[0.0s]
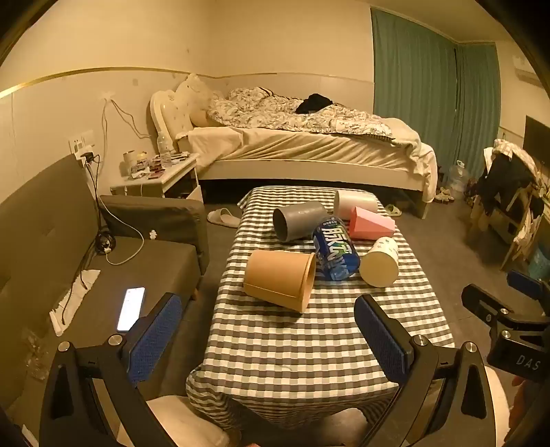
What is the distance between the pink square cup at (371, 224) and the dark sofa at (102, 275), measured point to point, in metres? 0.881 metres
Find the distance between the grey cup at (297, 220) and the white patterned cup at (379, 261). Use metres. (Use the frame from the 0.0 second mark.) 0.174 metres
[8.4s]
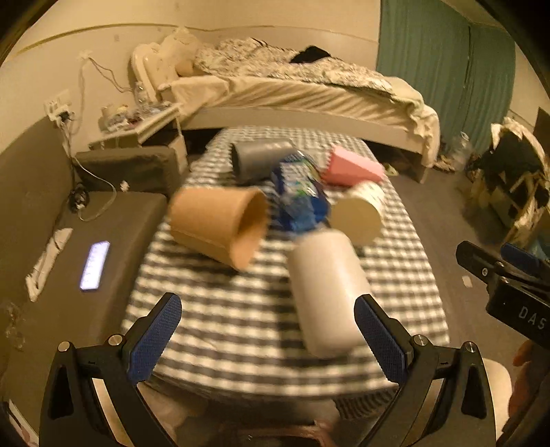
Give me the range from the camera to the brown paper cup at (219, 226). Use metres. 0.192 metres
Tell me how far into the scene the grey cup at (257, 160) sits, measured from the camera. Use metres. 0.314 metres
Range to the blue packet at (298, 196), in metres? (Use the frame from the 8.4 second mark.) 0.233 metres
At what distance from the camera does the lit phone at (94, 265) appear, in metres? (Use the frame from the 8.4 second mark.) 0.452 metres
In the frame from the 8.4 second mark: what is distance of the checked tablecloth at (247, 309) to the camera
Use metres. 0.210 metres
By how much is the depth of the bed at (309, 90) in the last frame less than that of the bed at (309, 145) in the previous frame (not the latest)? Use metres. 0.247 metres
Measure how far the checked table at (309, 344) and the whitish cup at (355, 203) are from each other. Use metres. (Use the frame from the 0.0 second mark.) 0.334 metres
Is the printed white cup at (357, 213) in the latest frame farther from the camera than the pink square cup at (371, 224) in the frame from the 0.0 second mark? no
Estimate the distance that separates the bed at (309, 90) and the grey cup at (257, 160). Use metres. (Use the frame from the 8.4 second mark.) 1.060 metres
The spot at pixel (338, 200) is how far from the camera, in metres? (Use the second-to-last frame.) 0.472 metres
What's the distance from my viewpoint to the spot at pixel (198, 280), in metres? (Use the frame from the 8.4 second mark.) 0.229 metres
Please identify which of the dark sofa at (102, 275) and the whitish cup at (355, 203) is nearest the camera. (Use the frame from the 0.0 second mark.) the whitish cup
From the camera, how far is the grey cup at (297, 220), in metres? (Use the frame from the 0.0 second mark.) 0.406 metres
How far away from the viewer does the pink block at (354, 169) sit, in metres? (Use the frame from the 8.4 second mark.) 0.315 metres
